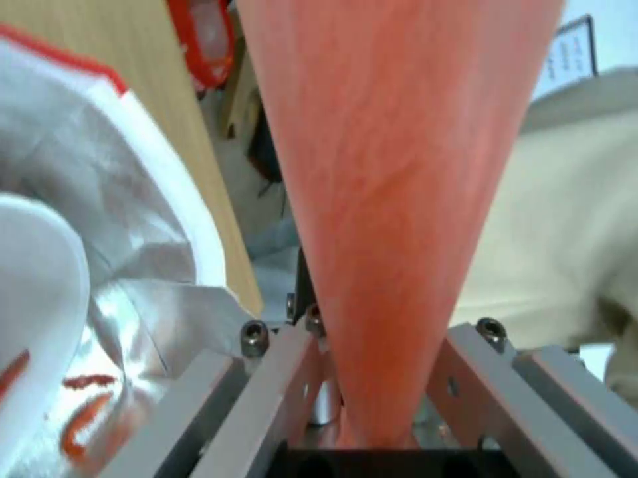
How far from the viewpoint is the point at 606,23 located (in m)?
1.605

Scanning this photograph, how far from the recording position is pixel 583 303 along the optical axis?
488 millimetres

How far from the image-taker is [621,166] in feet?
1.517

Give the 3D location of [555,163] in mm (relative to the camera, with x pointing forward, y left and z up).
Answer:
(487, -357, 85)

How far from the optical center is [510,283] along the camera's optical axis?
0.514 m

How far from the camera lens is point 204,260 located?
25.7 cm

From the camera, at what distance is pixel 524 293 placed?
0.510 metres

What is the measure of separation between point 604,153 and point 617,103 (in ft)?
0.274

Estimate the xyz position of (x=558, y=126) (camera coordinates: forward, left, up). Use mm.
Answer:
(502, -373, 132)

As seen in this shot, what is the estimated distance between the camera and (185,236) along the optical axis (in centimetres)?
24.7

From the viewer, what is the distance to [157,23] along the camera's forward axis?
0.499 m

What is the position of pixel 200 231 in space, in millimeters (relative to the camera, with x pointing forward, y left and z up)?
(251, 94, 4)

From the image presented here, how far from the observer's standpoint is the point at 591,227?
0.468 metres
